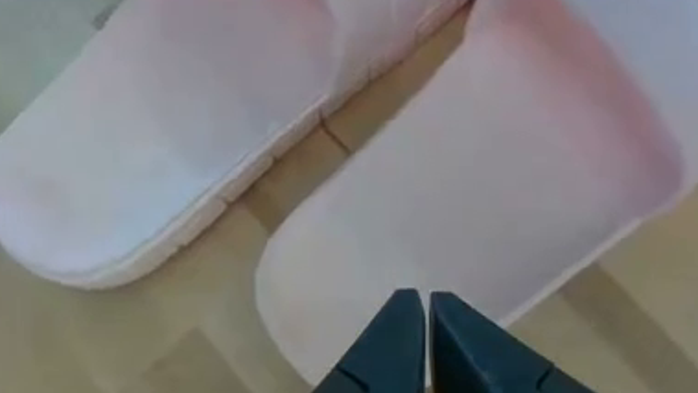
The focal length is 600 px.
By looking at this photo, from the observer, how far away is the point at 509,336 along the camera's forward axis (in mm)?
82

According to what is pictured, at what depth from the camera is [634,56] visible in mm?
186

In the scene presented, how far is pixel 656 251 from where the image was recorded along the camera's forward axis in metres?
0.222

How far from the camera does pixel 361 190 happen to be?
20.8cm

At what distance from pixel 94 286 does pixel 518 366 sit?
202 millimetres

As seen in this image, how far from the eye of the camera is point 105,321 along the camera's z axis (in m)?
0.240

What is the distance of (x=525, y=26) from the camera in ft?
0.674

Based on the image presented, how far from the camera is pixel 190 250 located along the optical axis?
243 millimetres

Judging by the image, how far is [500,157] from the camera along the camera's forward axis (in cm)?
20.7

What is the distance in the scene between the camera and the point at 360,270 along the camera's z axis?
0.666 ft

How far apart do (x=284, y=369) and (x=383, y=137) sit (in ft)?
0.312

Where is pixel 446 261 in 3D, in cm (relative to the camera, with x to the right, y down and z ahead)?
(3.3, 2.1, 19.9)

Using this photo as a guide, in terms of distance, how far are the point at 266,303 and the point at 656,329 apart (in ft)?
0.471

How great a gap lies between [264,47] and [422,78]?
0.214 feet

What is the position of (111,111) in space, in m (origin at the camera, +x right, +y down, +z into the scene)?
(-0.095, -0.034, 0.249)

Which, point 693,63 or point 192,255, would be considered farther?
point 192,255

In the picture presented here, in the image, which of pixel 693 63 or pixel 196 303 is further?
pixel 196 303

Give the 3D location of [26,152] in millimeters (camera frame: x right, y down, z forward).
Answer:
(-129, -18, 250)

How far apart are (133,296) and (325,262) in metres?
0.087

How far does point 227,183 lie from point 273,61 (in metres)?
0.052
